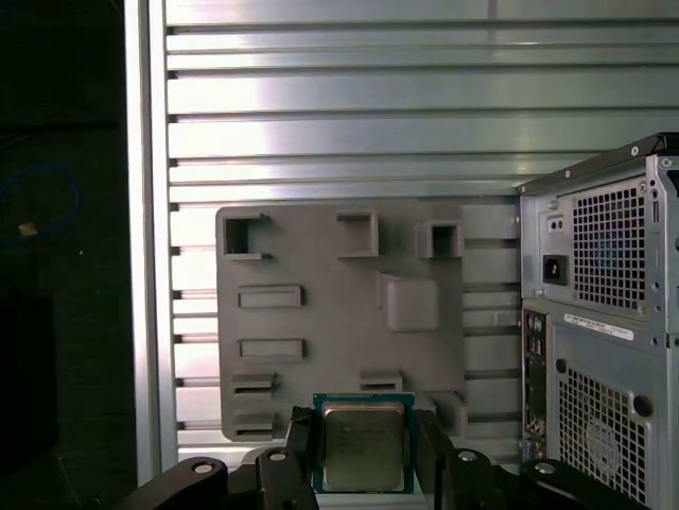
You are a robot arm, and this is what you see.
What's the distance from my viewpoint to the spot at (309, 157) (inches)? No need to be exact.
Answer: Looks like 15 in.
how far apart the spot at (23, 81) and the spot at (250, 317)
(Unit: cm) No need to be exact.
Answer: 132 cm or so.
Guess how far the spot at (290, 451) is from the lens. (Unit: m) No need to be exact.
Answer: Looks like 0.11 m.
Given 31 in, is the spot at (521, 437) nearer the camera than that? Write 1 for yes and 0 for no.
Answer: 1
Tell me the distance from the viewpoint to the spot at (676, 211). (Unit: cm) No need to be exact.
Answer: It's roughly 21 cm from the lens.
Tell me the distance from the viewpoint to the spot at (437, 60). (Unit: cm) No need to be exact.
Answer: Depth: 38 cm.
